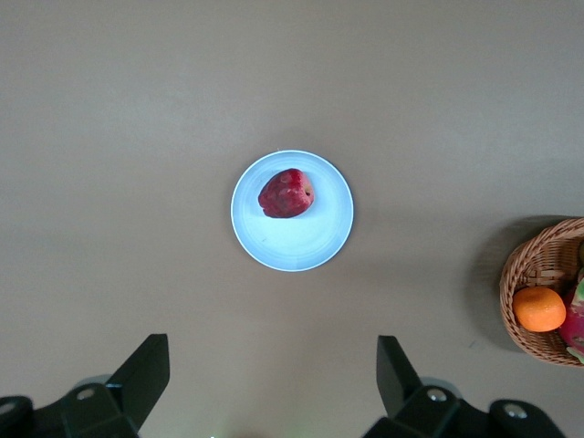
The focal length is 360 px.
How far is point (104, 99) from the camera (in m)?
0.58
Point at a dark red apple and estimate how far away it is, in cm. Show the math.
Position in the image: (286, 196)
Opposite edges: (262, 207), (311, 182)
Span in the image = sqrt((311 - 262)^2 + (207 - 182)^2) = 55 px
True span: about 8.5 cm
Depth = focal length * true span / span in the image = 360 * 8.5 / 55 = 55.6 cm
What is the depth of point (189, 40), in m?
0.56
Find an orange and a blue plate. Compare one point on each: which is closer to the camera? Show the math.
Orange: at (538, 306), depth: about 54.3 cm
Blue plate: at (297, 244), depth: about 60.5 cm
Compare the depths: 54.3 < 60.5
Answer: orange
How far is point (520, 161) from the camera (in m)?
0.58
